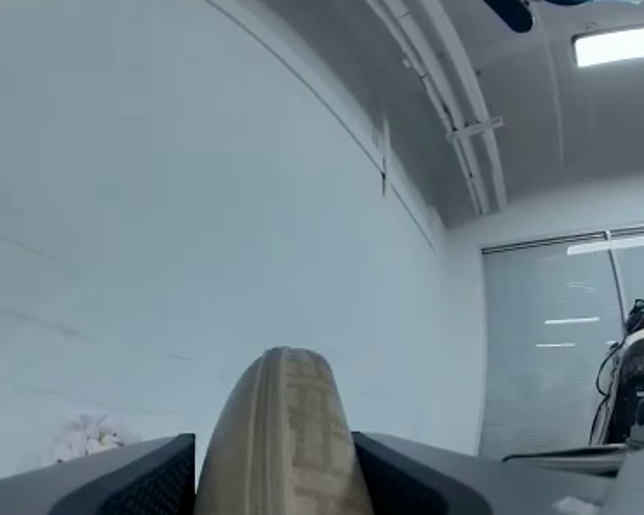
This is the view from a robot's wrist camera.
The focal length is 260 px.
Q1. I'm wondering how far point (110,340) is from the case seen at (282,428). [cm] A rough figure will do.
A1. As the crow flies, the case seen at (282,428) to point (110,340) is 40 centimeters.

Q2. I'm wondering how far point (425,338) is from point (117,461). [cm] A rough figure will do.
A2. As the crow flies, point (117,461) to point (425,338) is 162 centimeters.

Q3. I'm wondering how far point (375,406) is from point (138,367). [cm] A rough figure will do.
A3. As the crow flies, point (138,367) to point (375,406) is 86 centimeters.

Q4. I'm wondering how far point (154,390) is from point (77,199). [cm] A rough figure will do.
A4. As the crow flies, point (77,199) to point (154,390) is 36 centimeters.

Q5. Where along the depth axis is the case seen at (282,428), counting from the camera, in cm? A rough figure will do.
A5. The distance between the lens and the case seen at (282,428) is 8 centimeters.

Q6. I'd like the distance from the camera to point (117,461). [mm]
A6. Looking through the camera, point (117,461) is about 53 millimeters away.

